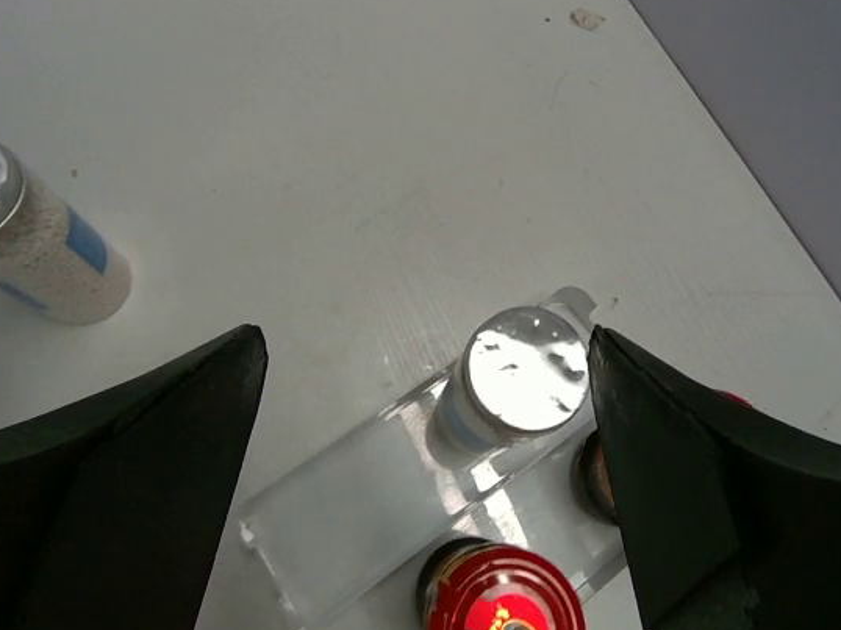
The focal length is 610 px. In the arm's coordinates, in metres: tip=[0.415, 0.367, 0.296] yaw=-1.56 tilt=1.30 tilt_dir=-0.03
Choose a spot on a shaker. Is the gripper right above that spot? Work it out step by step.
Shaker: at (19, 236)
Where the gripper would land: (389, 464)
Error right in the image: about -0.192 m
Error up in the image: about 0.092 m
Image right, in the arm's axes = (cos(yaw), sin(yaw)) = (cos(-1.56), sin(-1.56)) = (0.011, -1.000)
Image up, in the arm's axes = (-sin(yaw), cos(yaw)) = (1.000, 0.011)
Move = error right * image right + error up * image up = -0.192 * (0.011, -1.000) + 0.092 * (1.000, 0.011) = (0.090, 0.193) m
New position = tip + move = (0.415, 0.367) + (0.090, 0.193) = (0.505, 0.560) m
Distance to move = sqrt(0.090^2 + 0.193^2) = 0.213 m
Lined up (within 0.02 m)? 0.213 >= 0.02, so no
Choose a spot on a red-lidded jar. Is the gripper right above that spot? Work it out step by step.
Red-lidded jar: at (480, 588)
Where the gripper would land: (389, 464)
Error right in the image: about 0.036 m
Error up in the image: about -0.063 m
Image right, in the arm's axes = (cos(yaw), sin(yaw)) = (cos(-1.56), sin(-1.56)) = (0.011, -1.000)
Image up, in the arm's axes = (-sin(yaw), cos(yaw)) = (1.000, 0.011)
Move = error right * image right + error up * image up = 0.036 * (0.011, -1.000) + (-0.063) * (1.000, 0.011) = (-0.063, -0.037) m
New position = tip + move = (0.415, 0.367) + (-0.063, -0.037) = (0.352, 0.330) m
Distance to move = sqrt((-0.063)^2 + (-0.037)^2) = 0.073 m
Lined up (within 0.02 m)? 0.073 >= 0.02, so no
